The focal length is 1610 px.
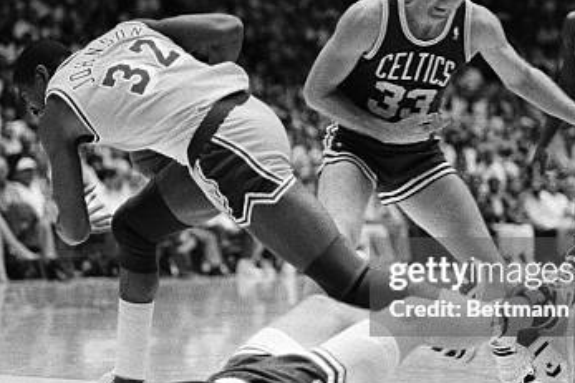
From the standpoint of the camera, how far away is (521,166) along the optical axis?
21.6 metres

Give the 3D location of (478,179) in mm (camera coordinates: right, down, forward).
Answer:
(2358, -144, 19935)

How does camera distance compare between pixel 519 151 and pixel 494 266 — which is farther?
pixel 519 151

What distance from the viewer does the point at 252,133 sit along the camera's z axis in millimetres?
5111

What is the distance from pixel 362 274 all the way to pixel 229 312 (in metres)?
6.93

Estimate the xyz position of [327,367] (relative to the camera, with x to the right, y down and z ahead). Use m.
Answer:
(0.11, 0.48, 4.41)

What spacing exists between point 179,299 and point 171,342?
4.19 metres

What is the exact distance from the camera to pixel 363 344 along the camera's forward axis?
447 centimetres

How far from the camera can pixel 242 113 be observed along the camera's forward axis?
5.18 metres

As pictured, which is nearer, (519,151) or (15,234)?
(15,234)

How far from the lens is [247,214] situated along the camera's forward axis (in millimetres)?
5063

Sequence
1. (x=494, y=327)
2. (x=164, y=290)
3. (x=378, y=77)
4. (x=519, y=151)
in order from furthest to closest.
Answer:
(x=519, y=151) → (x=164, y=290) → (x=378, y=77) → (x=494, y=327)

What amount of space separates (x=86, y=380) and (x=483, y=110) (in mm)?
16384

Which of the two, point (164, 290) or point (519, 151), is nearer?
point (164, 290)

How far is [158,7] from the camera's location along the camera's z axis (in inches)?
914

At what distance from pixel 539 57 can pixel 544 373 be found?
20.4 m

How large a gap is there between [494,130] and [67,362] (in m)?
15.1

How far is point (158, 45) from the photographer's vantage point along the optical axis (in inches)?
211

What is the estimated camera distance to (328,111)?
6170 millimetres

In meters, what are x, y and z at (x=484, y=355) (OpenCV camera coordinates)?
(1.06, 0.88, 8.63)

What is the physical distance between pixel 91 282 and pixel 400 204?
974 cm

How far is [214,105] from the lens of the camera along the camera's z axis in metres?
5.15

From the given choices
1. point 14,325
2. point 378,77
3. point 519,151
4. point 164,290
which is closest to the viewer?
point 378,77
